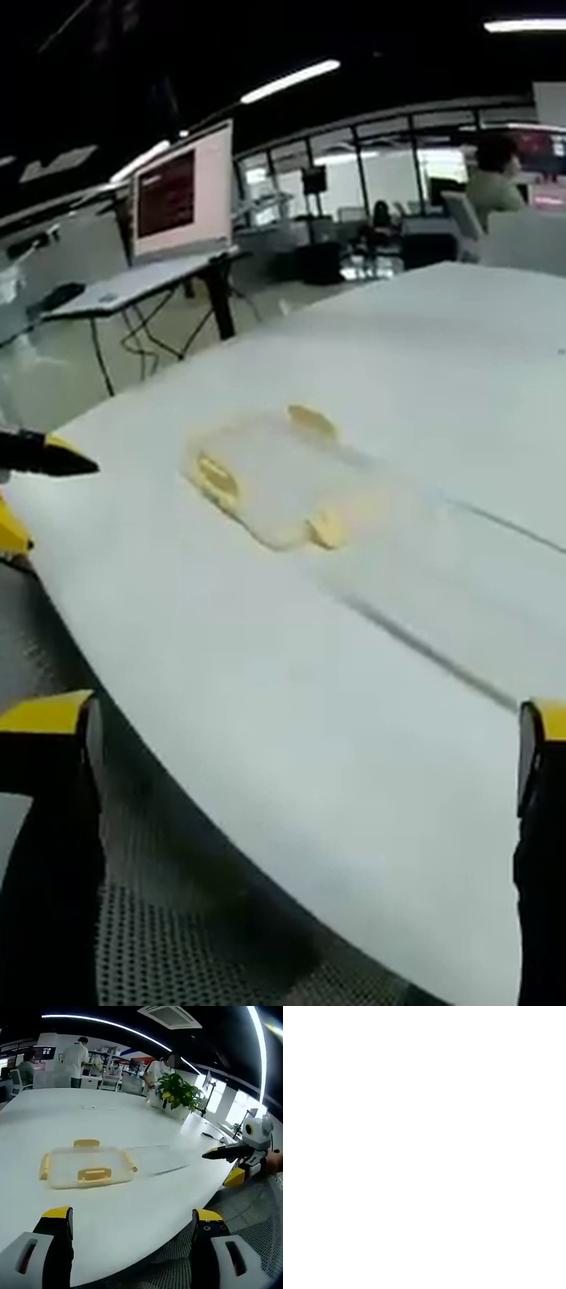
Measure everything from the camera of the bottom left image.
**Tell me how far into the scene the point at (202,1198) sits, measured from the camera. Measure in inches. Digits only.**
10.3

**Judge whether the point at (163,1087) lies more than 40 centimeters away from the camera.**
Yep

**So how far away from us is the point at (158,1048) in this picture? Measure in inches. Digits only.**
153.5

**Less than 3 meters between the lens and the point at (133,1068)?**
Nope

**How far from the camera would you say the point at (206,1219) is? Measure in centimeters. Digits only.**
8.4

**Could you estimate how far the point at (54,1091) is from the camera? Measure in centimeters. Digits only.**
69.0

